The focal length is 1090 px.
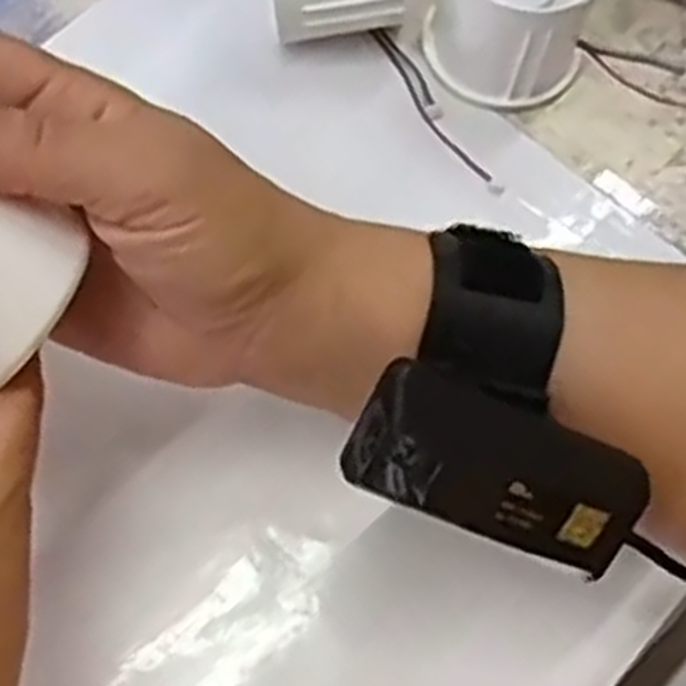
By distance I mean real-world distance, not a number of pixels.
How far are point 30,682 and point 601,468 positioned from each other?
0.17 metres

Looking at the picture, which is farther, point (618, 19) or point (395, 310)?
point (618, 19)

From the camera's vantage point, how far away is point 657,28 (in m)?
0.42

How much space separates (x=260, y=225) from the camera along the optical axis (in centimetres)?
27.1

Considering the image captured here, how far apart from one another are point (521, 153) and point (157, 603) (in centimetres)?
19.9

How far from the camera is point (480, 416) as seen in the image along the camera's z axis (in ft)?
0.87

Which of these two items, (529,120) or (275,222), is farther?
(529,120)

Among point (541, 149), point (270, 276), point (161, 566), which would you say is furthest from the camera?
point (541, 149)

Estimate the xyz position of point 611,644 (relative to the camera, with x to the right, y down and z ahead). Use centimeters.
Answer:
(7.6, 8.5, 32.7)

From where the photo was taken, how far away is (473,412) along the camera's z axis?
10.42 inches

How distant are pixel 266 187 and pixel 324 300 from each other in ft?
0.11

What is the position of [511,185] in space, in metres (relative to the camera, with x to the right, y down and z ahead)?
(0.059, -0.056, 0.388)

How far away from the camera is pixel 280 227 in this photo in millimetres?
277

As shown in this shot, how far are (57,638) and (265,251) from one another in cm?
13.8

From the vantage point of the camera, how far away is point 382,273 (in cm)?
29.2

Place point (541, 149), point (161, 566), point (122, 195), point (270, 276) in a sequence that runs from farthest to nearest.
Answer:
1. point (541, 149)
2. point (161, 566)
3. point (270, 276)
4. point (122, 195)

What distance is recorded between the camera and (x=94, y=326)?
0.951ft

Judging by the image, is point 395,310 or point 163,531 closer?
point 395,310

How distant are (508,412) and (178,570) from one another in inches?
4.89

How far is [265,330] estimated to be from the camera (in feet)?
0.93

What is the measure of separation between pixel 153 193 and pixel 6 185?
0.03m

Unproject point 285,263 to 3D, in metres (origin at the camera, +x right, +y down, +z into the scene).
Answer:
(-0.015, -0.020, 0.274)

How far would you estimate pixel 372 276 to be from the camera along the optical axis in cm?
29.1
